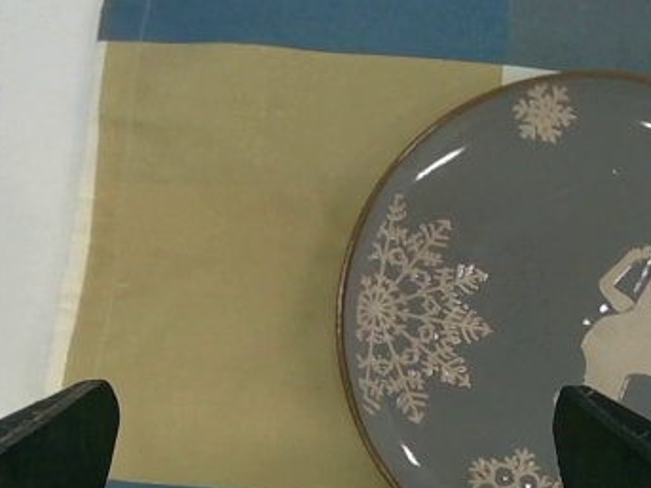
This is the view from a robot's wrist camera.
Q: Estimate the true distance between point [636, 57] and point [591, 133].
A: 4.4 cm
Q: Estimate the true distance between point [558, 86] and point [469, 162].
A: 4.9 cm
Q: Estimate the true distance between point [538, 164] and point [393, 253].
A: 7.3 cm
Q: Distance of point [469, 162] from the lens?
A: 31.8 cm
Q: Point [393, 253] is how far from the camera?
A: 31.3 cm
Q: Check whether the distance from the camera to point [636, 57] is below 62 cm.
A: yes
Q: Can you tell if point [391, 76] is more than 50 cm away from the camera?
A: no
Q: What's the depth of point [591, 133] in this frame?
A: 31.8 cm
